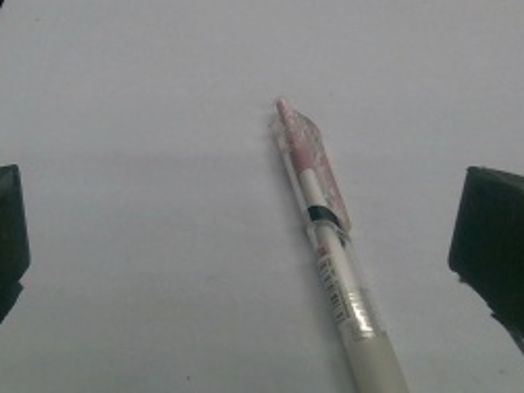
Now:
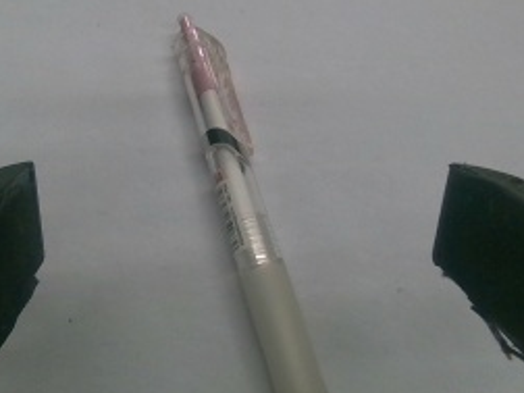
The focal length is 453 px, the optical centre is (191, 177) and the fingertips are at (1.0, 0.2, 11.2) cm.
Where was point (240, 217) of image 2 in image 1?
[344, 290]
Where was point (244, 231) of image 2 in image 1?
[349, 305]
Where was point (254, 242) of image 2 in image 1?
[360, 315]
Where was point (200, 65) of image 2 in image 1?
[299, 146]
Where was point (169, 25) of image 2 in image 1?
[266, 106]
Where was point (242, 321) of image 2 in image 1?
[348, 392]
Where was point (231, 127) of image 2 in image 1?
[330, 204]
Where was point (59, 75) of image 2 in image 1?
[168, 149]
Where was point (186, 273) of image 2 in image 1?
[293, 340]
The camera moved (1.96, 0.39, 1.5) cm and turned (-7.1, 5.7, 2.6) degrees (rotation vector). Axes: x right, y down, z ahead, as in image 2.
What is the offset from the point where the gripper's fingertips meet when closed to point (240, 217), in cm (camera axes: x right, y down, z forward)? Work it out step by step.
In image 1: (344, 290)
Lens distortion: small
With the camera's turn undone = (344, 290) rotated by (7.1, -5.7, -2.6) degrees = (296, 224)
Disparity in x = 296 - 240 = 56 px
Pixels from centre = 296 - 191 = 105 px
Depth = (focal length * move right - pixels from centre * move ahead) / disparity = (453 * 1.96 - 105 * 1.5) / 56 = (887.88 - 157.5) / 56 = 730.38 / 56 = 13.0 cm
Right of the camera = (x - centre x) * depth / focal length = (240 - 191) * 13.0 / 453 = 1.4 cm
Down from the camera = (y - centre y) * depth / focal length = (217 - 177) * 13.0 / 453 = 1.1 cm
From the fingertips = (right, down, depth) - fingertips = (1.4, 1.1, 13.0) - (1.0, 0.2, 11.2) = (0.4, 0.9, 1.8) cm
Between the fingers? maybe
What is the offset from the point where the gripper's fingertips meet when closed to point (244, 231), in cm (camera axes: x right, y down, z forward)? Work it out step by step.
In image 1: (349, 305)
Lens distortion: small
With the camera's turn undone = (349, 305) rotated by (7.1, -5.7, -2.6) degrees = (301, 238)
Disparity in x = 301 - 244 = 57 px
Pixels from centre = 301 - 191 = 110 px
Depth = (focal length * move right - pixels from centre * move ahead) / disparity = (453 * 1.96 - 110 * 1.5) / 57 = (887.88 - 165) / 57 = 722.88 / 57 = 12.7 cm
Right of the camera = (x - centre x) * depth / focal length = (244 - 191) * 12.7 / 453 = 1.5 cm
Down from the camera = (y - centre y) * depth / focal length = (231 - 177) * 12.7 / 453 = 1.5 cm
From the fingertips = (right, down, depth) - fingertips = (1.5, 1.5, 12.7) - (1.0, 0.2, 11.2) = (0.5, 1.3, 1.5) cm
Between the fingers? maybe
